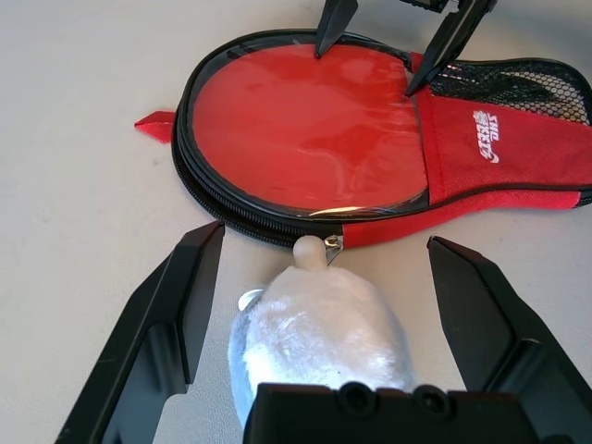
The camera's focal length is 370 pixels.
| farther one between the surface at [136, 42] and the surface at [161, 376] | The surface at [136, 42]. |
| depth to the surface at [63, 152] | 224 millimeters. |
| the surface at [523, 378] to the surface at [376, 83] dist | 212 millimeters. |
